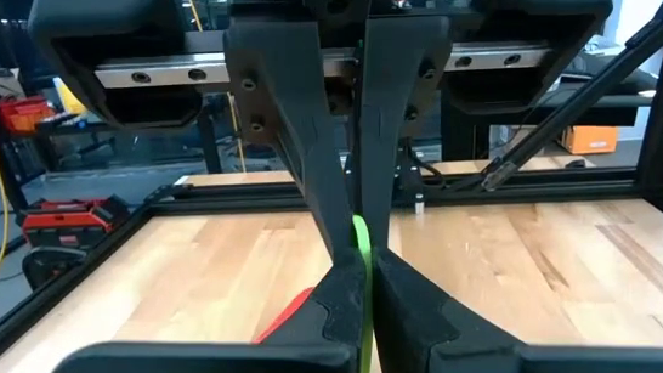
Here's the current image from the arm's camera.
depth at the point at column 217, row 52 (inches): 5.9
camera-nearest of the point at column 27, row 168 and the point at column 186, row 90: point at column 186, row 90
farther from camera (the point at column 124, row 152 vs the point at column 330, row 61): point at column 124, row 152
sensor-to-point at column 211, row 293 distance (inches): 16.8
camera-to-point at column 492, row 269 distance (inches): 16.6
